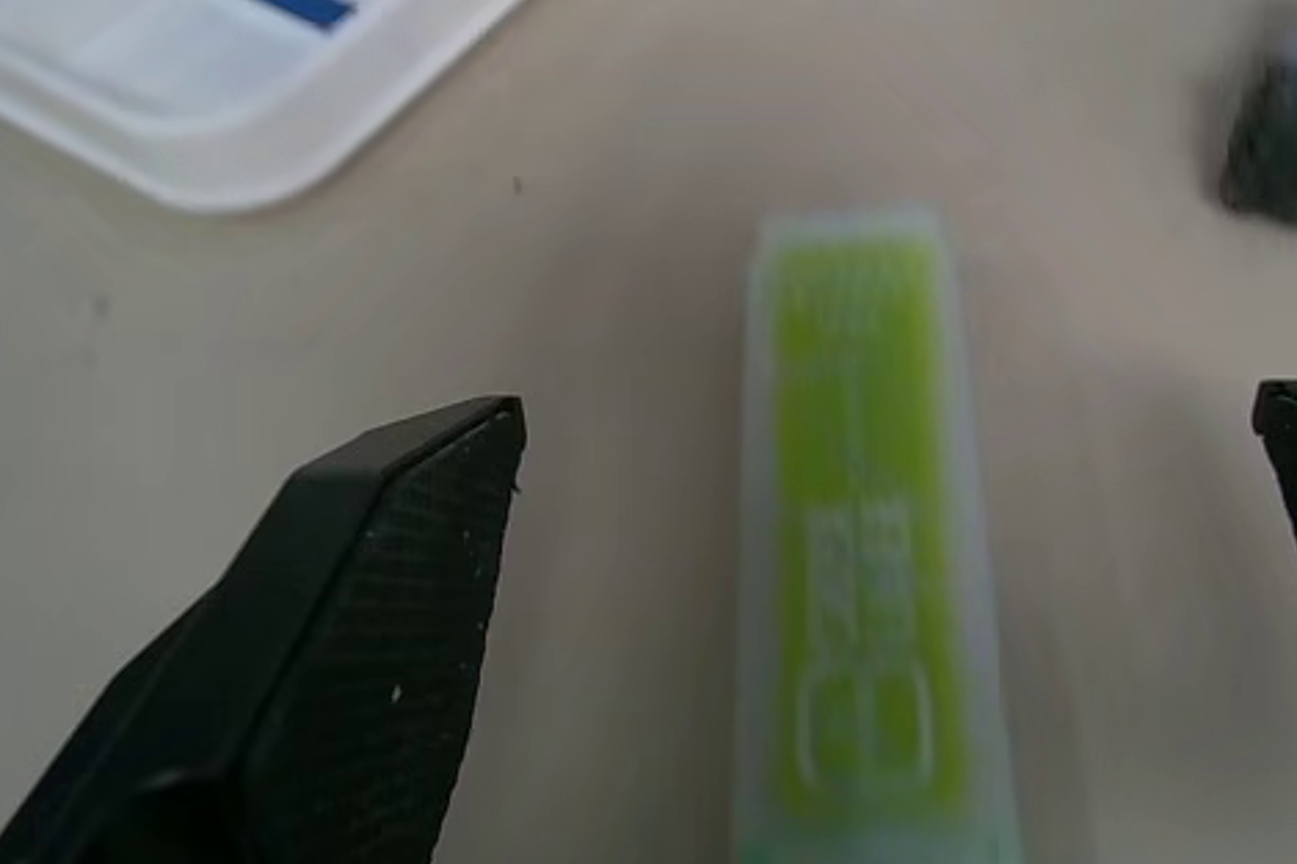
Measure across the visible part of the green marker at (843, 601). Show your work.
Physical size: about 2.3 cm
Opposite edges: (738, 601), (994, 601)
Size in the image = 994 - 738 = 256 px
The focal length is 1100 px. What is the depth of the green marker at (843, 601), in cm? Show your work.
Distance from the camera = focal length * physical size / size in the image = 1100 * 2.3 / 256 = 9.9 cm
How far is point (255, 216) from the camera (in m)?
0.145
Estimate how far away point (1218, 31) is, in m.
0.157
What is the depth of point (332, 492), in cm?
7.1
